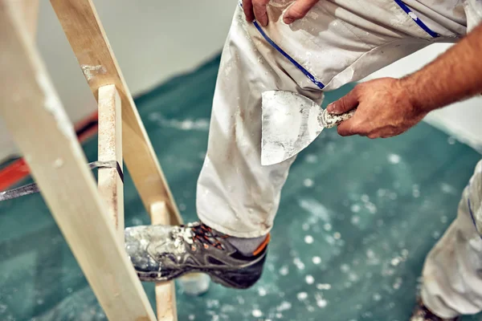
(1) how far is it the putty knife at [292, 124] to the paint-splattered boot at [192, 255]
Answer in mm.
Solution: 328
(2) Let me know the depth of the putty knife. Answer in mm.
Solution: 1065
(3) Depth of the spot at [49, 110] from the viewer in mm?
Solution: 767
